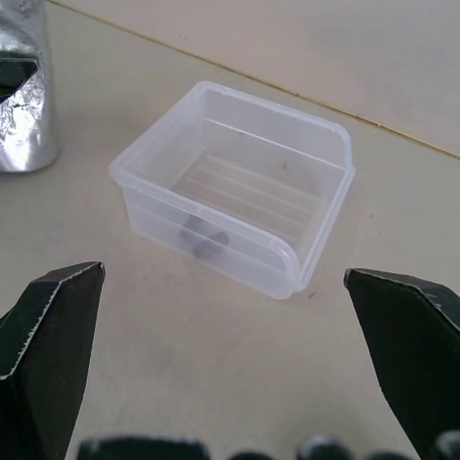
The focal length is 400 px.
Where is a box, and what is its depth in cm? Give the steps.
Location: (206, 227)
Opposite edges: (136, 139), (333, 223)
Size in the image = sqrt((333 - 136)^2 + (223 - 139)^2) = 214 px
Physical size ≈ 11.7 cm
Depth = focal length * physical size / size in the image = 400 * 11.7 / 214 = 21.9 cm
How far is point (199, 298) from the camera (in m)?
0.208
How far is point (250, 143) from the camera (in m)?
0.265
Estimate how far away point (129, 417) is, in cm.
16.6
